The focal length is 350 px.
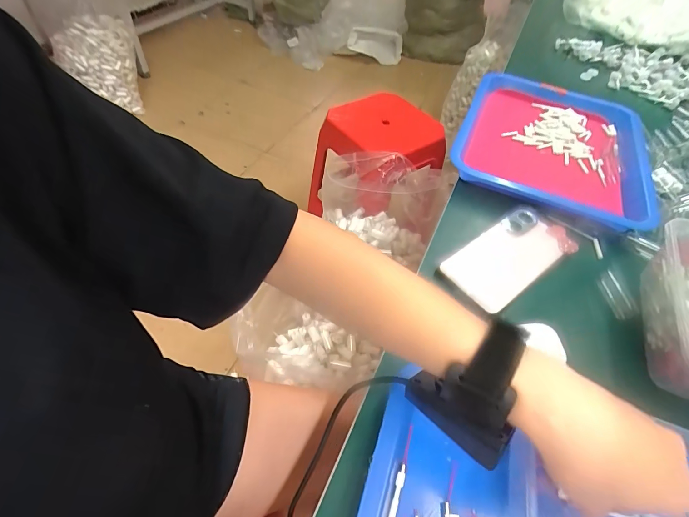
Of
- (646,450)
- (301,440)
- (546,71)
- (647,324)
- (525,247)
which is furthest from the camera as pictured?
(546,71)

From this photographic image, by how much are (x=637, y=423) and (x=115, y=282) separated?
32.2 centimetres

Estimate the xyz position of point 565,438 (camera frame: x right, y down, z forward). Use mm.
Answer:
(114, 93, 180)

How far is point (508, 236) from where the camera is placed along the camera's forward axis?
16.60 inches

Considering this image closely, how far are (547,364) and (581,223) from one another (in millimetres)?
328

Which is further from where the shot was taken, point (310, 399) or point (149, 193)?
point (310, 399)

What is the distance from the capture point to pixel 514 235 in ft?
1.396

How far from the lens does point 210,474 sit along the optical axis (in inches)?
17.01

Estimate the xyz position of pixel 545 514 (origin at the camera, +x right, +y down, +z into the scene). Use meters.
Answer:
(0.142, 0.181, 0.246)

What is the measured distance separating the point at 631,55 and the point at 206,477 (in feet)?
3.853

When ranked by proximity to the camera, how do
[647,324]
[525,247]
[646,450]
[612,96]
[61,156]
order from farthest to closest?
[612,96] > [525,247] > [647,324] > [646,450] > [61,156]

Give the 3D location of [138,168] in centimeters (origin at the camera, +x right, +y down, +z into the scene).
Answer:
(-10.9, -4.7, 18.4)

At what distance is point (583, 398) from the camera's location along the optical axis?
0.194m

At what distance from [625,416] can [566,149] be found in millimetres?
487

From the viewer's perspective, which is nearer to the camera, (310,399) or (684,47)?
(310,399)

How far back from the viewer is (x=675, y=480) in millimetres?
182

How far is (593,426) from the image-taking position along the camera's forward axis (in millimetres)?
183

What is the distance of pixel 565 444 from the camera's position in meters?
0.181

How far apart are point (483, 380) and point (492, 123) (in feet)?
1.742

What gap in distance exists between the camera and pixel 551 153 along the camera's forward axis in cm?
55.2

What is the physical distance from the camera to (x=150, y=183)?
190 millimetres

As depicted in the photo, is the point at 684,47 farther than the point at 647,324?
Yes

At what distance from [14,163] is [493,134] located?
60.4 centimetres
